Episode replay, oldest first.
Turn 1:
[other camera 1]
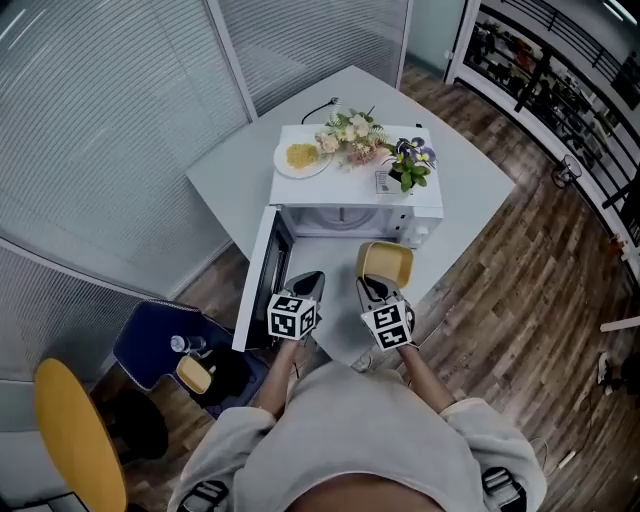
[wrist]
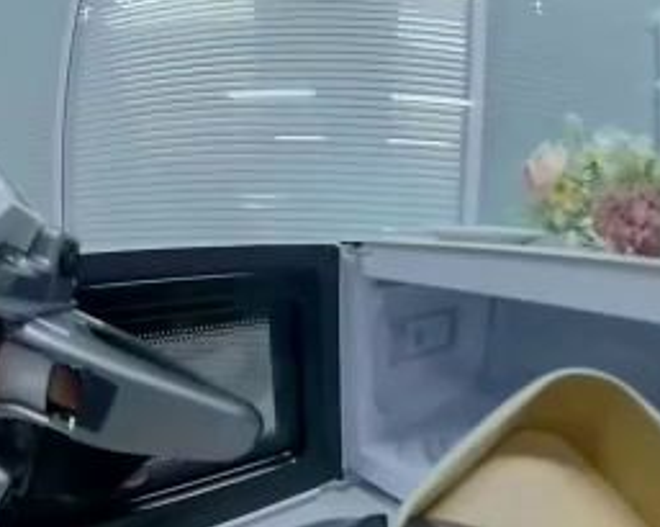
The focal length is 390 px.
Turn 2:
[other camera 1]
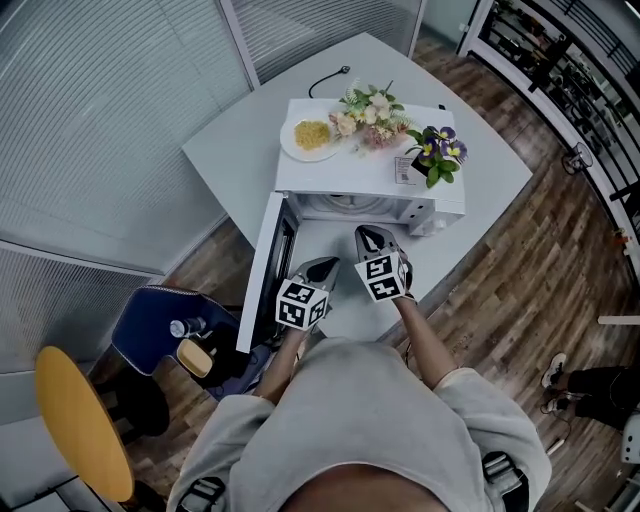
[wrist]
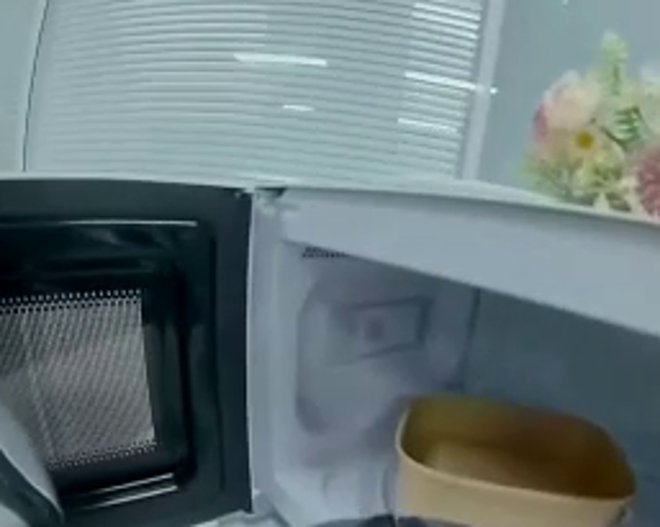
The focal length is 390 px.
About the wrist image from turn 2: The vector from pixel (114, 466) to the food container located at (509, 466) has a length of 29.6 centimeters.
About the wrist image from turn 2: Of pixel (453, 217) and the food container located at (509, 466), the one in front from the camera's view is pixel (453, 217).
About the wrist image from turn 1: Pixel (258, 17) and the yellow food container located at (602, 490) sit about 111.4 centimeters from each other.
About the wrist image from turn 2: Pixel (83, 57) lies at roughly 85.7 centimeters from the camera.
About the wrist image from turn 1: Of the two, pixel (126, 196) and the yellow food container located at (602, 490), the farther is pixel (126, 196).
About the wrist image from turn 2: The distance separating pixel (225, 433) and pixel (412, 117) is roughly 71.4 centimeters.
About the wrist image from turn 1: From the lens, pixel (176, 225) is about 98.6 centimeters away.
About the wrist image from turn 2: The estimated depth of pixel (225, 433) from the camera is 25.1 centimeters.
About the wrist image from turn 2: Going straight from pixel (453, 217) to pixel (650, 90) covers 16.6 centimeters.
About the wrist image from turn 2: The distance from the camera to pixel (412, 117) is 77.7 centimeters.
